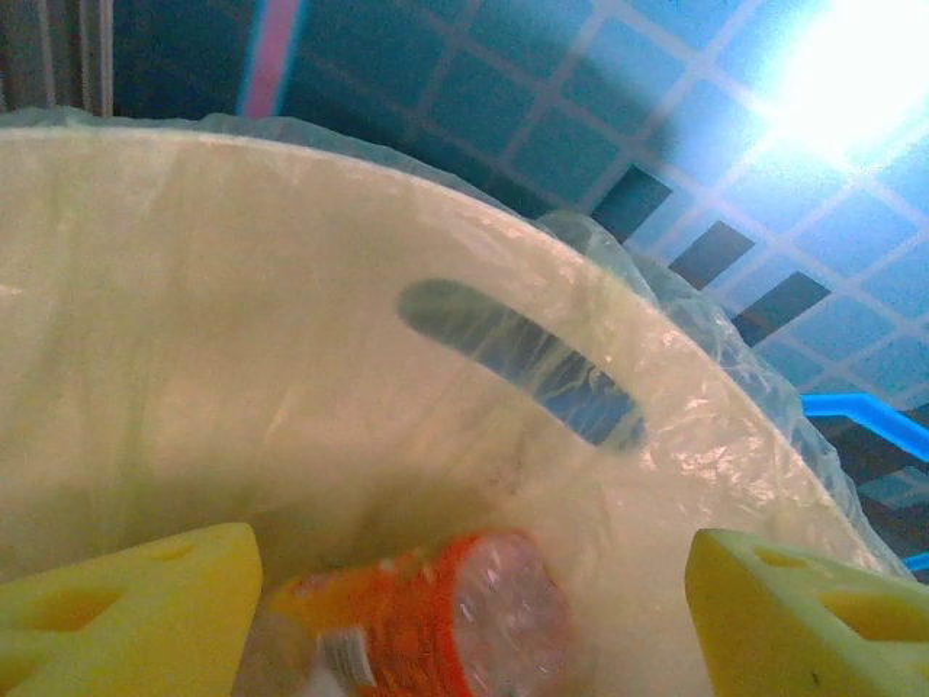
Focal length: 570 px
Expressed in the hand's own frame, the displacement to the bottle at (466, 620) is 0.1 inches to the left, 3.0 inches down and 1.8 inches forward.
